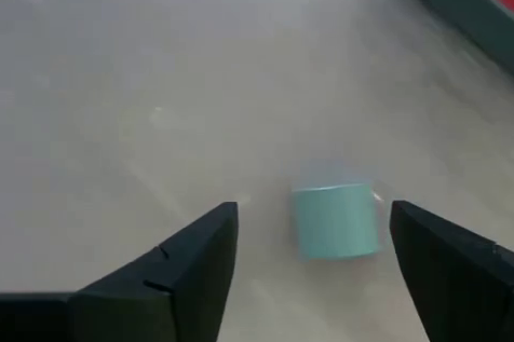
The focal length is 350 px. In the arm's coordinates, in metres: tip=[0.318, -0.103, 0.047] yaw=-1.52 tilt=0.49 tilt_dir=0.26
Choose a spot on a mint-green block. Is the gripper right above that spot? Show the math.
Mint-green block: at (336, 207)
Going straight down, the gripper lands at: (324, 214)
Gap right in the image ≈ 0.006 m
Gap up in the image ≈ 0.004 m
Image right, in the arm's axes = (cos(yaw), sin(yaw)) = (cos(-1.52), sin(-1.52)) = (0.051, -0.999)
Image up, in the arm's axes = (-sin(yaw), cos(yaw)) = (0.999, 0.051)
Move = gap right × image right + gap up × image up = 0.006 × (0.051, -0.999) + 0.004 × (0.999, 0.051) = (0.004, -0.006) m
New position = tip + move = (0.318, -0.103) + (0.004, -0.006) = (0.322, -0.109) m
Length of the move = √(0.004² + (-0.006)²) = 0.007 m
Lined up (within 0.02 m)? 0.007 < 0.02, so yes
